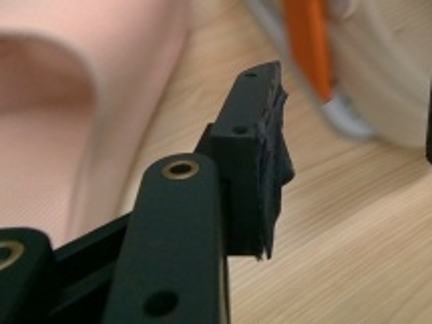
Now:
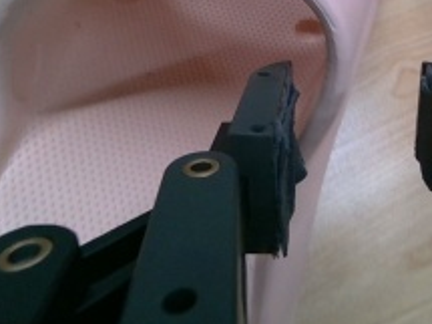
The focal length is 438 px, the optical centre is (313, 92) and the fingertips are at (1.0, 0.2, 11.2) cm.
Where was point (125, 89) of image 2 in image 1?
out of view
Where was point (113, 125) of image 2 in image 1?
out of view
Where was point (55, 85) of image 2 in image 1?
out of view
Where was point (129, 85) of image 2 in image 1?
out of view
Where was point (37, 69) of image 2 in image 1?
out of view
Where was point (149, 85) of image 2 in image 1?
[11, 109]
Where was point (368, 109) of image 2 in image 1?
[174, 119]
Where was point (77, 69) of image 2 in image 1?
out of view
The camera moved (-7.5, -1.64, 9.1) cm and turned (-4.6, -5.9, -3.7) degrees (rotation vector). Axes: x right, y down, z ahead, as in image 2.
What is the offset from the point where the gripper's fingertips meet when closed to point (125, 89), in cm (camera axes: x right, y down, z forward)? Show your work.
Same point in image 1: out of view, so can't triangulate
Depth ≈ 13.7 cm
Right of the camera = (x - centre x) × depth / focal length = (125 - 313) × 13.7 / 438 = -5.9 cm
Down from the camera = (y - centre y) × depth / focal length = (89 - 92) × 13.7 / 438 = -0.1 cm
Offset = (right, down, depth) - fingertips = (-5.9, -0.1, 13.7) - (1.0, 0.2, 11.2) = (-6.9, -0.3, 2.5) cm
Would the fingertips close on that exact spot? no
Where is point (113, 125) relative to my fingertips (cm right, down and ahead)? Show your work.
Same point in image 1: out of view, so can't triangulate
Depth ≈ 12.9 cm
Right of the camera = (x - centre x) × depth / focal length = (113 - 313) × 12.9 / 438 = -5.9 cm
Down from the camera = (y - centre y) × depth / focal length = (125 - 92) × 12.9 / 438 = 1.0 cm
Offset = (right, down, depth) - fingertips = (-5.9, 1.0, 12.9) - (1.0, 0.2, 11.2) = (-6.9, 0.8, 1.7) cm
Would the fingertips close on that exact spot? no
